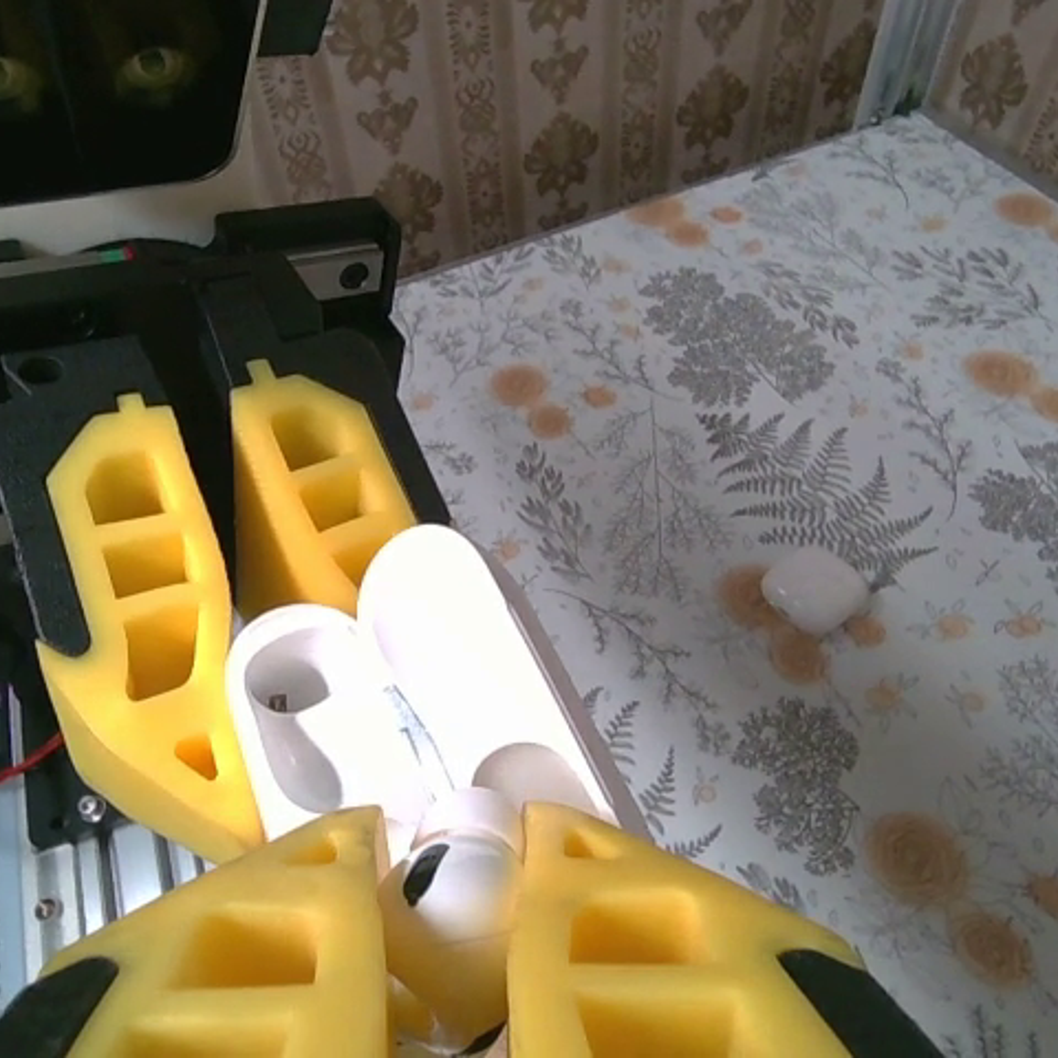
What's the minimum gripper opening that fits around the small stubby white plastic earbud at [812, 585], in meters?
0.044 m.
